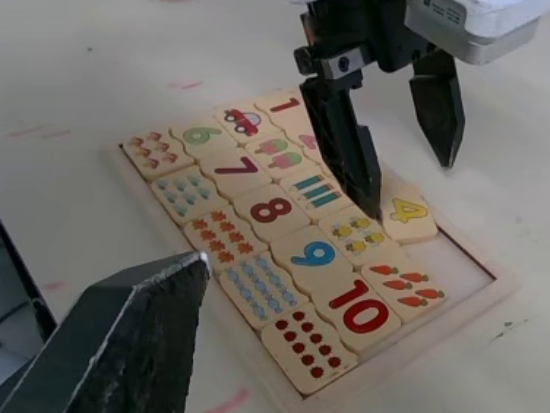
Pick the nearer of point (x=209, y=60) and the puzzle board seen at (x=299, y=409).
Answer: I'd say the puzzle board seen at (x=299, y=409).
